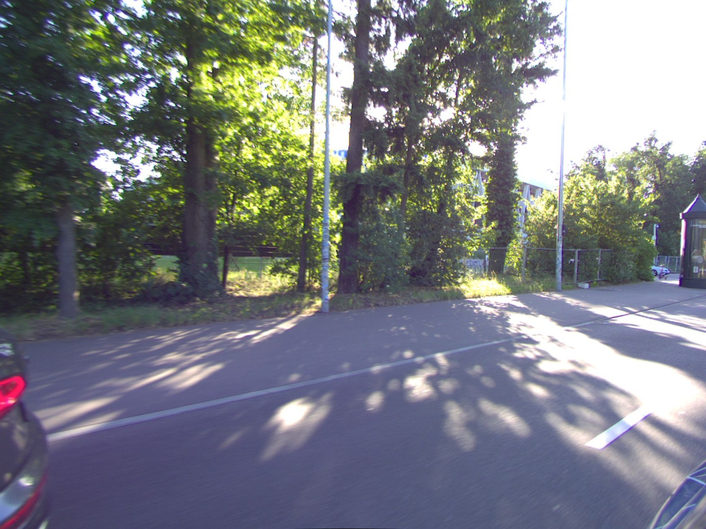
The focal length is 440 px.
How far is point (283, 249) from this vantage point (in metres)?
16.1

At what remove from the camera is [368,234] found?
46.0 ft

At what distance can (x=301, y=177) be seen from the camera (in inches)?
608

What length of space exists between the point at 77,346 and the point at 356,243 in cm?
892

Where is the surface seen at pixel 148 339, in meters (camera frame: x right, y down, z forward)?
(-3.70, 1.31, 7.90)

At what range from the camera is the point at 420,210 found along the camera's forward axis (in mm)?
18753

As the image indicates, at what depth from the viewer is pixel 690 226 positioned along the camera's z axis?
26498 mm

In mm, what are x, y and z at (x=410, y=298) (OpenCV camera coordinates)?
(1888, 1087, 14555)

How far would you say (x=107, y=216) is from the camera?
10497mm

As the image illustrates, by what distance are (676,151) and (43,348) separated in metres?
73.1

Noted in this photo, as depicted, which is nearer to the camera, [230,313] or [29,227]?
[29,227]

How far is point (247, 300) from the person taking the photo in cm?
1200

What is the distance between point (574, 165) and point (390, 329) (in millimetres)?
73249

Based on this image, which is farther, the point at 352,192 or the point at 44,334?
the point at 352,192

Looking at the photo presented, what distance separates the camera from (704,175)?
6298cm

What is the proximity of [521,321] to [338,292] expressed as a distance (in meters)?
5.86

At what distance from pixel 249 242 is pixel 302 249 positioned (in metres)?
2.16

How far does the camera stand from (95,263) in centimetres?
1212

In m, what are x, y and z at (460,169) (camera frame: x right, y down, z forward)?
(4.69, -4.01, 19.10)

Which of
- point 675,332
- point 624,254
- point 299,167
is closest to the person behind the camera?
point 675,332

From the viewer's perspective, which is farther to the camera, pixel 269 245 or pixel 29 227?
pixel 269 245

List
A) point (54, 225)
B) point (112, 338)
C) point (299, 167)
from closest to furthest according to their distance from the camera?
point (112, 338), point (54, 225), point (299, 167)

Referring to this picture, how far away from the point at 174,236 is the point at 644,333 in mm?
12921
